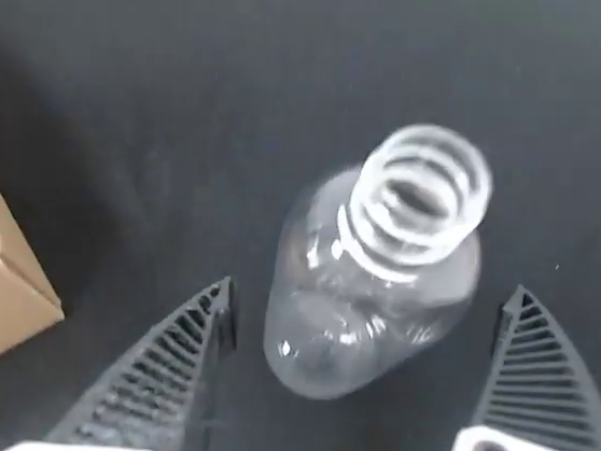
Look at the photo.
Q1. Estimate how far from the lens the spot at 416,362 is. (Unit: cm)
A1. 17.6 centimeters.

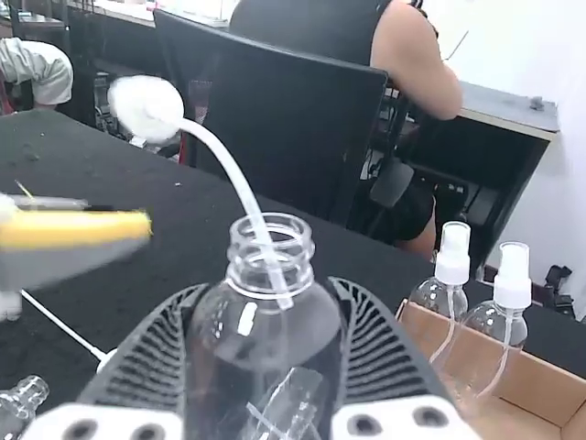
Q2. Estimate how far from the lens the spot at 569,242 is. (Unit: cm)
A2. 151.1 centimeters.

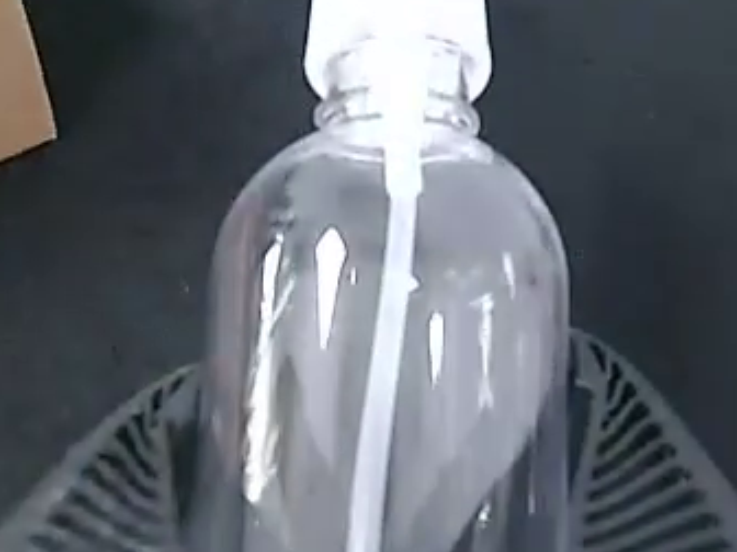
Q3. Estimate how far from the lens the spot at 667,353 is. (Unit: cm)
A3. 19.4 centimeters.

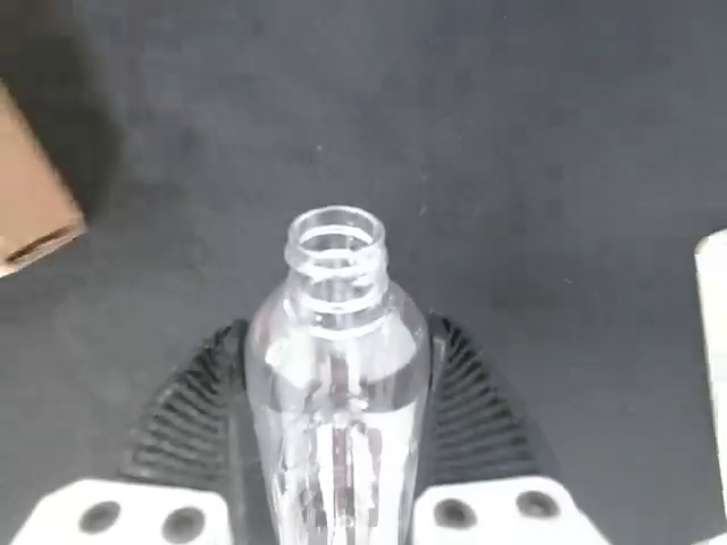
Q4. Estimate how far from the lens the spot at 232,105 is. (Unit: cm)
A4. 18.9 centimeters.

